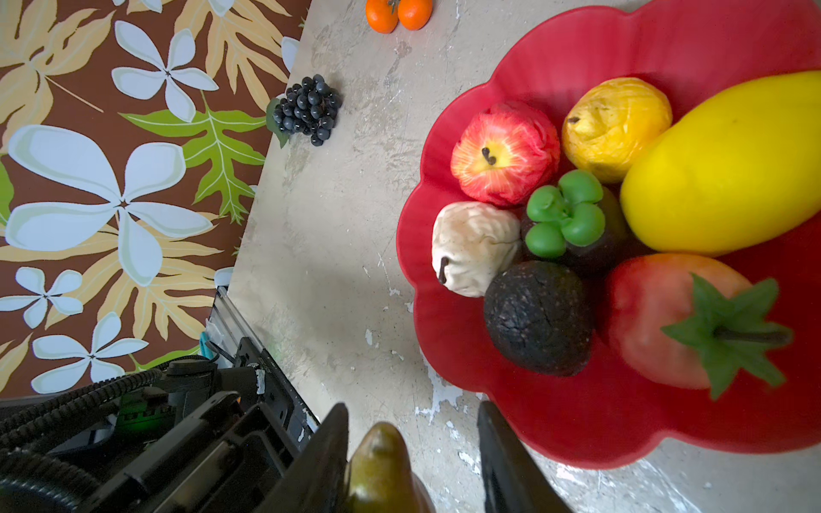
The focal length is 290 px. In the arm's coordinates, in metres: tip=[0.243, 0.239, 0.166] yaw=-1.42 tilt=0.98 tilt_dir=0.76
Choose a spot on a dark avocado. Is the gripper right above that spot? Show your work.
Dark avocado: at (540, 317)
Spot straight below the gripper: (533, 381)
Error right in the image ≈ 0.024 m
Error up in the image ≈ 0.034 m
Image right, in the arm's axes = (cos(yaw), sin(yaw)) = (cos(-1.42), sin(-1.42)) = (0.150, -0.989)
Image up, in the arm's axes = (-sin(yaw), cos(yaw)) = (0.989, 0.150)
Move = error right * image right + error up * image up = 0.024 * (0.150, -0.989) + 0.034 * (0.989, 0.150) = (0.037, -0.019) m
New position = tip + move = (0.243, 0.239) + (0.037, -0.019) = (0.280, 0.220) m
Length of the move = sqrt(0.037^2 + (-0.019)^2) = 0.042 m
Lined up (within 0.02 m)? 0.042 >= 0.02, so no
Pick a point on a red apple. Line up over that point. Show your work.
Red apple: at (503, 153)
Spot straight below the gripper: (533, 381)
Error right in the image ≈ 0.013 m, after correcting for the viewing angle (in raw pixels, the point is left of the landing spot)
Error up in the image ≈ 0.132 m
Image right, in the arm's axes = (cos(yaw), sin(yaw)) = (cos(-1.42), sin(-1.42)) = (0.150, -0.989)
Image up, in the arm's axes = (-sin(yaw), cos(yaw)) = (0.989, 0.150)
Move = error right * image right + error up * image up = 0.013 * (0.150, -0.989) + 0.132 * (0.989, 0.150) = (0.132, 0.007) m
New position = tip + move = (0.243, 0.239) + (0.132, 0.007) = (0.375, 0.246) m
Length of the move = sqrt(0.132^2 + 0.007^2) = 0.132 m
Lined up to begin with (within 0.02 m)? 0.132 >= 0.02, so no
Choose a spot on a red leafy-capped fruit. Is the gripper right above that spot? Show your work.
Red leafy-capped fruit: at (674, 319)
Spot straight below the gripper: (533, 381)
Error right in the image ≈ 0.075 m
Error up in the image ≈ 0.031 m
Image right, in the arm's axes = (cos(yaw), sin(yaw)) = (cos(-1.42), sin(-1.42)) = (0.150, -0.989)
Image up, in the arm's axes = (-sin(yaw), cos(yaw)) = (0.989, 0.150)
Move = error right * image right + error up * image up = 0.075 * (0.150, -0.989) + 0.031 * (0.989, 0.150) = (0.042, -0.070) m
New position = tip + move = (0.243, 0.239) + (0.042, -0.070) = (0.285, 0.169) m
Length of the move = sqrt(0.042^2 + (-0.070)^2) = 0.082 m
Lined up (within 0.02 m)? 0.082 >= 0.02, so no
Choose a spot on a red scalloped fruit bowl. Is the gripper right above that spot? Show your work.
Red scalloped fruit bowl: at (555, 54)
Spot straight below the gripper: (533, 381)
Error right in the image ≈ 0.046 m
Error up in the image ≈ 0.205 m
Image right, in the arm's axes = (cos(yaw), sin(yaw)) = (cos(-1.42), sin(-1.42)) = (0.150, -0.989)
Image up, in the arm's axes = (-sin(yaw), cos(yaw)) = (0.989, 0.150)
Move = error right * image right + error up * image up = 0.046 * (0.150, -0.989) + 0.205 * (0.989, 0.150) = (0.210, -0.015) m
New position = tip + move = (0.243, 0.239) + (0.210, -0.015) = (0.453, 0.224) m
Length of the move = sqrt(0.210^2 + (-0.015)^2) = 0.211 m
Lined up (within 0.02 m)? 0.211 >= 0.02, so no
